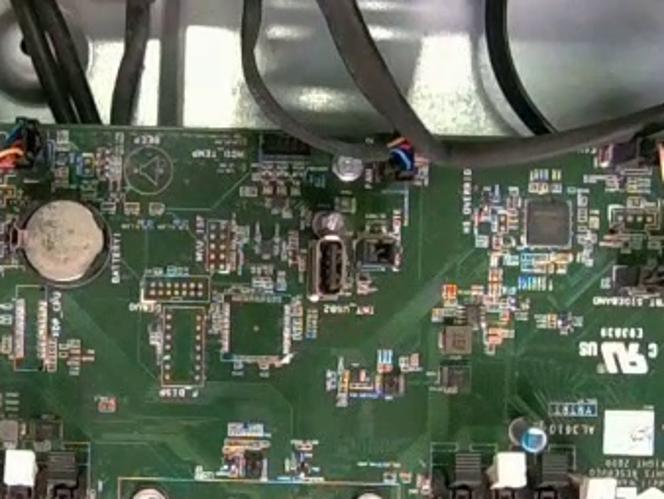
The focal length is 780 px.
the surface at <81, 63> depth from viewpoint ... 21 centimetres
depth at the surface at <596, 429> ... 21 centimetres
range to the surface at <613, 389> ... 21 centimetres
